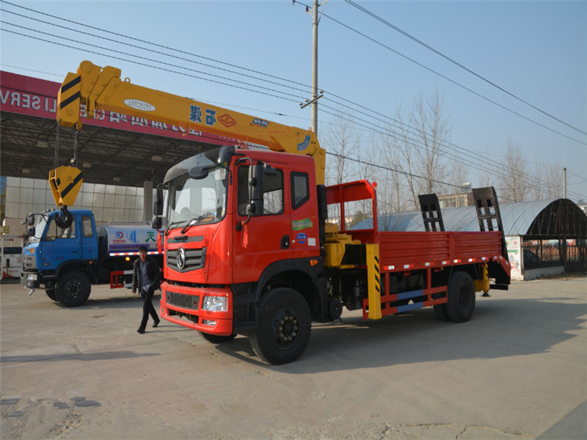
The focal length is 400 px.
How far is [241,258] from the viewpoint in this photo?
5.21 meters

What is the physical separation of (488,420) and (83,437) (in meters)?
3.66

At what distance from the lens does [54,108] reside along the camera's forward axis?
16.8 m

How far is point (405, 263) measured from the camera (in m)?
7.20

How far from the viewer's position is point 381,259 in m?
6.67

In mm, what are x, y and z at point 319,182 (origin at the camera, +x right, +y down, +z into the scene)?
(485, -704, 7520)

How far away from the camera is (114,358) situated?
604cm

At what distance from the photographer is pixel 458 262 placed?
333 inches

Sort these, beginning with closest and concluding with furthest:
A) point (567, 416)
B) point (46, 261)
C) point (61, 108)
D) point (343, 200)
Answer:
point (567, 416), point (61, 108), point (343, 200), point (46, 261)

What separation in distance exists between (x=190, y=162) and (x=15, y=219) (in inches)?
1057

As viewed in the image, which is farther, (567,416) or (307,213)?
(307,213)

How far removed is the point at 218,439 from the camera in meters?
3.45

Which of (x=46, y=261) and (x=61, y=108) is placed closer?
(x=61, y=108)

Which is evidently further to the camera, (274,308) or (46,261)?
(46,261)

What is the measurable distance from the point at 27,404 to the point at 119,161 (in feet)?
78.5

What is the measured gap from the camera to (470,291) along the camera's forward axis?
29.0 feet

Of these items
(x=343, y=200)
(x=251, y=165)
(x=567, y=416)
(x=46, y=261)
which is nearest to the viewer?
(x=567, y=416)

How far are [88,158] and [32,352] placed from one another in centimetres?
2140

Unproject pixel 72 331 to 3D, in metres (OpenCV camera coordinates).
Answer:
(-4.46, 2.24, 8.14)

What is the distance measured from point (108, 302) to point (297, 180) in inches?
377

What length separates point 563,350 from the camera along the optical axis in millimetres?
6203

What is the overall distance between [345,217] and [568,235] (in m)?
22.2

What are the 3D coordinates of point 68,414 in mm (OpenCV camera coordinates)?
(-2223, 1925, 3990)
